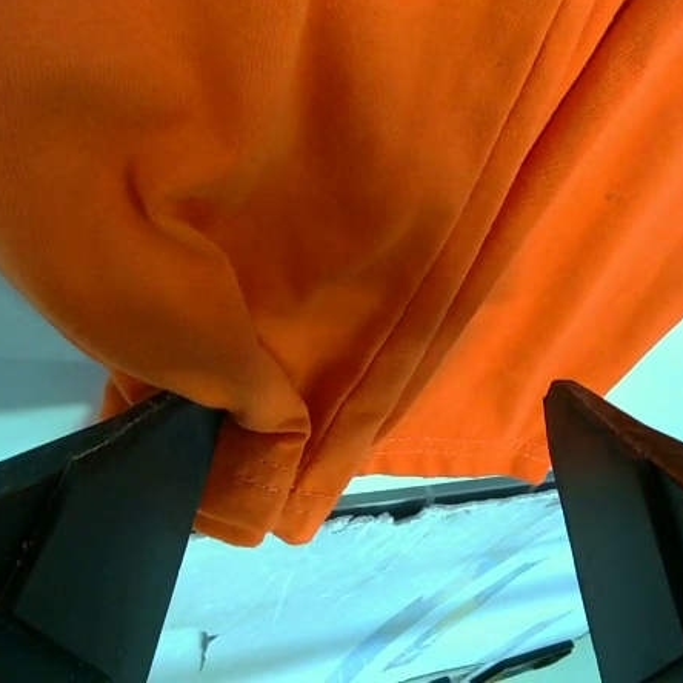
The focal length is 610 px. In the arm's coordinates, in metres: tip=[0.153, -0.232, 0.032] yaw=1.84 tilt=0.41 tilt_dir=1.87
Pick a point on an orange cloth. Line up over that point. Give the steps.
Orange cloth: at (346, 194)
Going straight down, the gripper lands at: (371, 375)
Error right in the image ~ 0.000 m
Error up in the image ~ 0.050 m
Image right, in the arm's axes = (cos(yaw), sin(yaw)) = (cos(1.84), sin(1.84)) = (-0.266, 0.964)
Image up, in the arm's axes = (-sin(yaw), cos(yaw)) = (-0.964, -0.266)
Move = error right * image right + error up * image up = 0.000 * (-0.266, 0.964) + 0.050 * (-0.964, -0.266) = (-0.048, -0.013) m
Goal = tip + move = (0.153, -0.232) + (-0.048, -0.013) = (0.105, -0.245) m
Distance to move = sqrt((-0.048)**2 + (-0.013)**2) = 0.050 m
Lined up already (within 0.02 m)? 0.050 >= 0.02, so no
